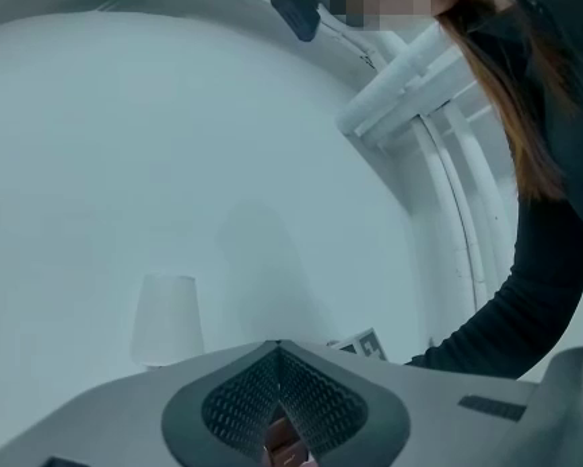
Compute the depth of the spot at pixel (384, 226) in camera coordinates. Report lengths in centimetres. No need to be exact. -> about 103 cm
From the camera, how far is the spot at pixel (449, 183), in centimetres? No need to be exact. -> about 82 cm
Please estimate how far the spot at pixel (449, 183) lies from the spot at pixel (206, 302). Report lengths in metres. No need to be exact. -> about 1.11 m
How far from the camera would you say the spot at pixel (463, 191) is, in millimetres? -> about 778 mm
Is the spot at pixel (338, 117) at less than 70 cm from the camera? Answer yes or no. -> no
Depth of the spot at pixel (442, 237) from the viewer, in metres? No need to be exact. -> about 1.01 m
